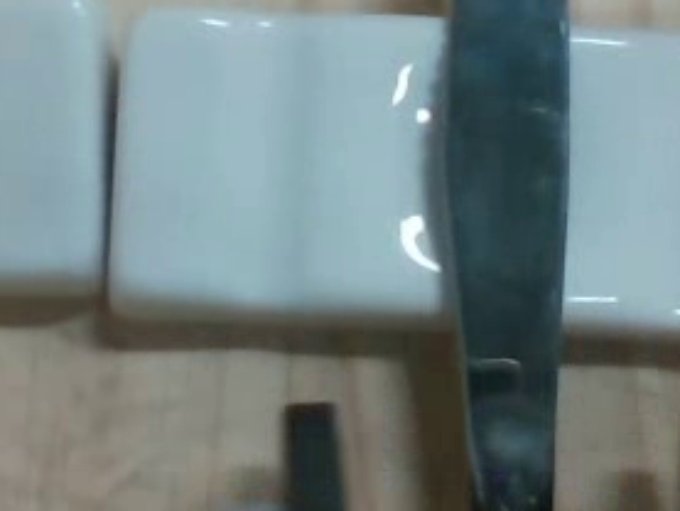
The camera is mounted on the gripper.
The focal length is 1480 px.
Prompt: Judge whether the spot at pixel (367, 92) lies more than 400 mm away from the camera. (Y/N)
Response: N

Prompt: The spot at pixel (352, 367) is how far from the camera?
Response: 231 mm

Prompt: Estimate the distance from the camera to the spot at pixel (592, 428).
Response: 231 mm

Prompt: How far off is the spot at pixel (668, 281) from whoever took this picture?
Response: 219 mm

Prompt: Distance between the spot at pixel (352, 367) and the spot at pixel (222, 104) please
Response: 46 mm

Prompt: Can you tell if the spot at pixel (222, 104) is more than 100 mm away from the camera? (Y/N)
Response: Y

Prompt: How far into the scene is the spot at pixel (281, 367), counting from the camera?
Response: 230 mm

